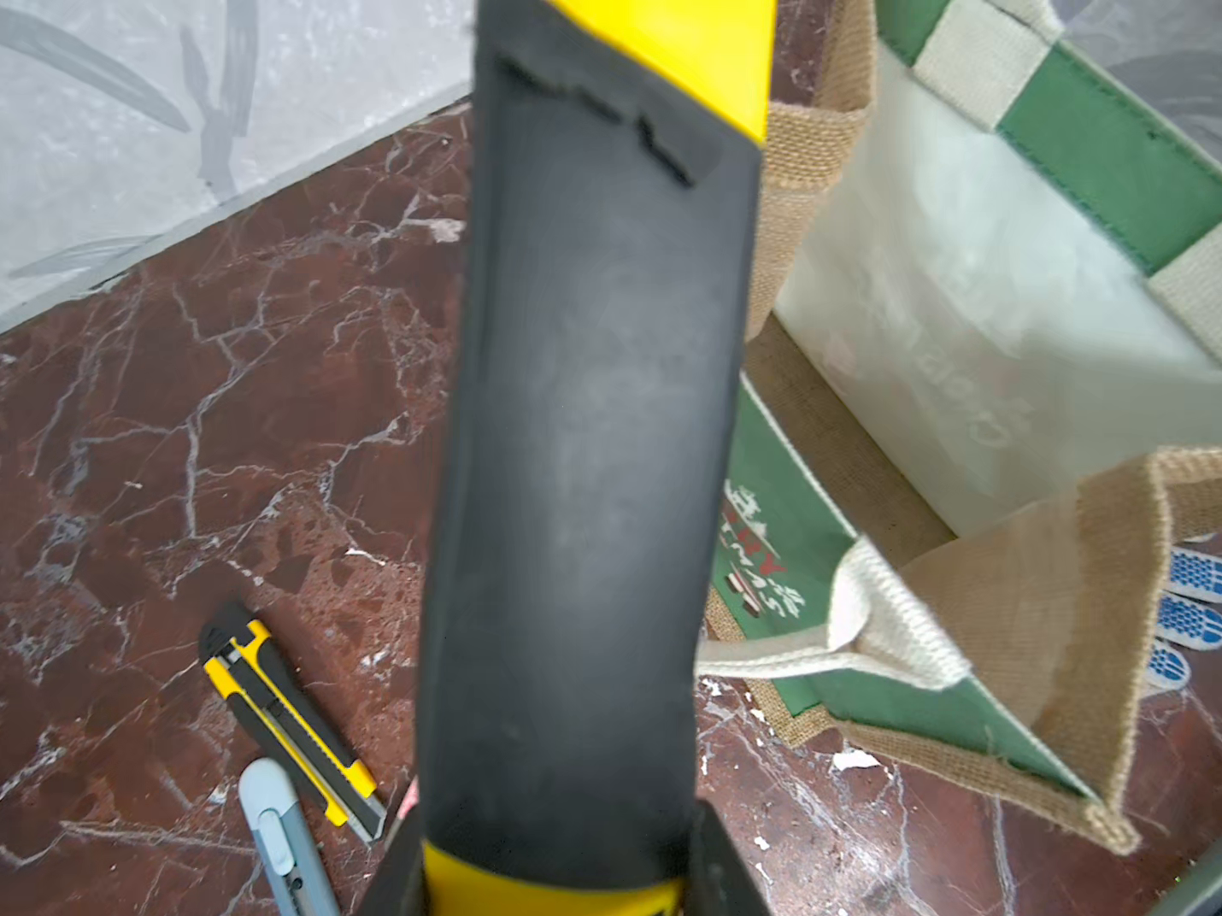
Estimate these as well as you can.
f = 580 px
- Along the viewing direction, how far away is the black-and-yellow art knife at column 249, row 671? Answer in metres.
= 0.344
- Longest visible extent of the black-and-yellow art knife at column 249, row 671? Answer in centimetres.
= 15.8
